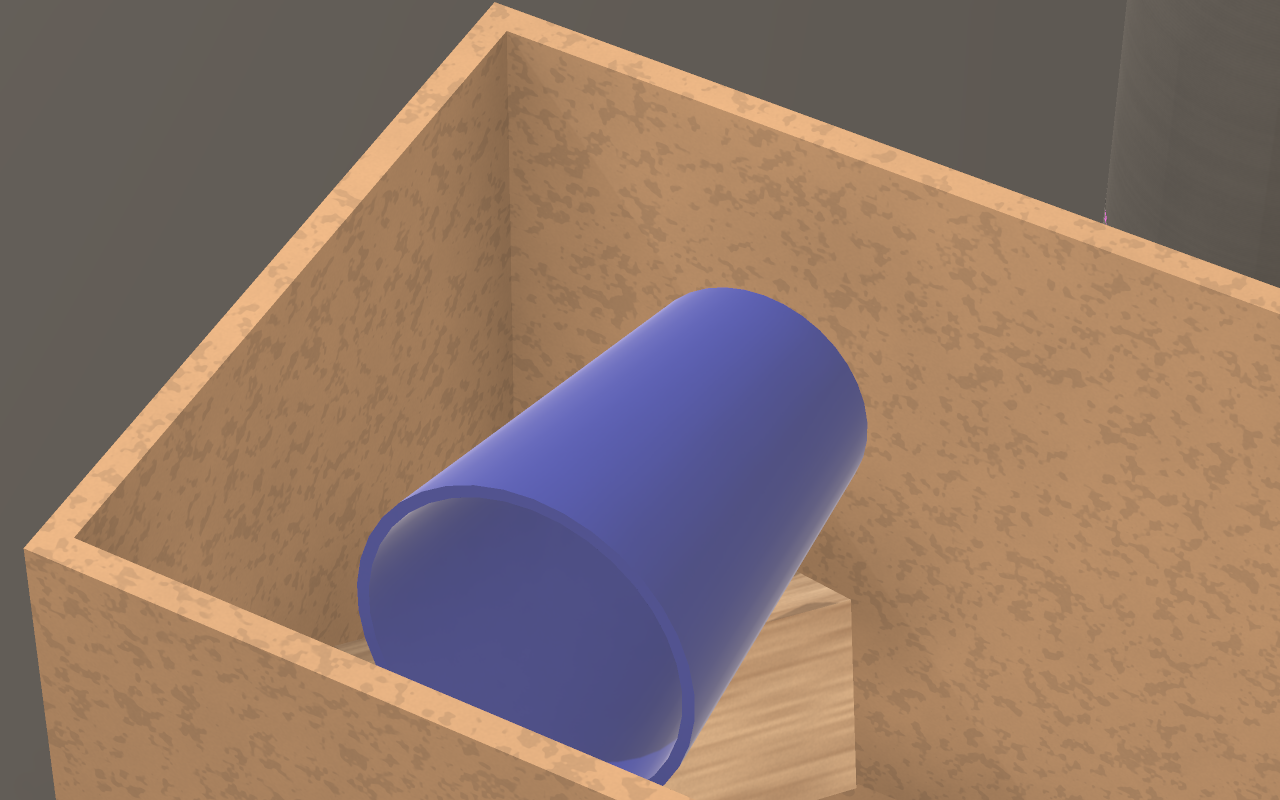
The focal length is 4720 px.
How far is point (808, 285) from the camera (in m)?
1.116
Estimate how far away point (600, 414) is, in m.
1.021
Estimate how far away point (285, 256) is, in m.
1.056
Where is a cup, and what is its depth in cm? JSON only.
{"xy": [657, 487], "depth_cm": 100.5}
